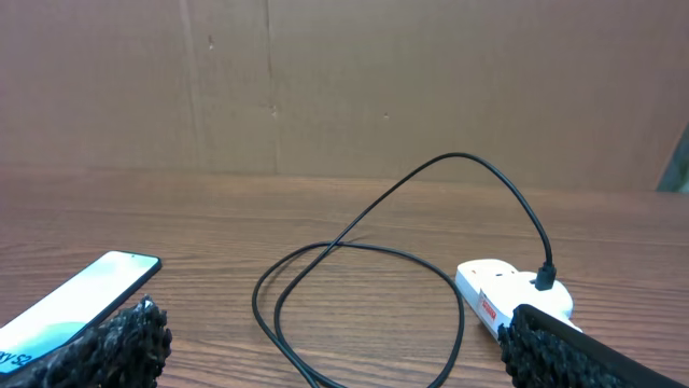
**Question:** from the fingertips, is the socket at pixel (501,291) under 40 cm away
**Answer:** Yes.

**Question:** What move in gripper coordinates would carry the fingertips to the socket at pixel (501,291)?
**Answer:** Right by 13.5 cm, then down by 12.9 cm, then forward by 16.4 cm.

